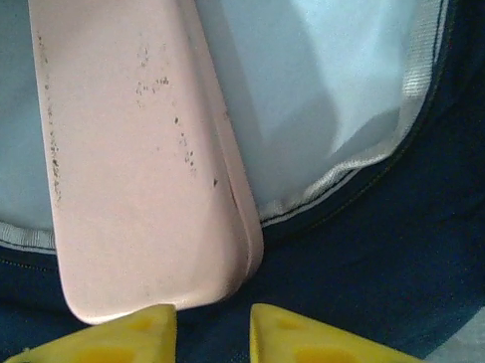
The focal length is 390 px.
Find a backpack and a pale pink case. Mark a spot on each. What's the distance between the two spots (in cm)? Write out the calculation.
Backpack: pixel (405, 239), depth ≈ 11.3 cm
Pale pink case: pixel (155, 219), depth ≈ 12.3 cm
Offset in the image plane ≈ 7.4 cm
Depth offset = 12.3 - 11.3 = 1.0 cm
Total distance = sqrt(offset in the image plane^2 + depth offset^2) = sqrt(7.4^2 + 1.0^2) = 7.5 cm
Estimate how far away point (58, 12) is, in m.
0.15
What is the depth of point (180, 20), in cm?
13.2
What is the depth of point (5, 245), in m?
0.16
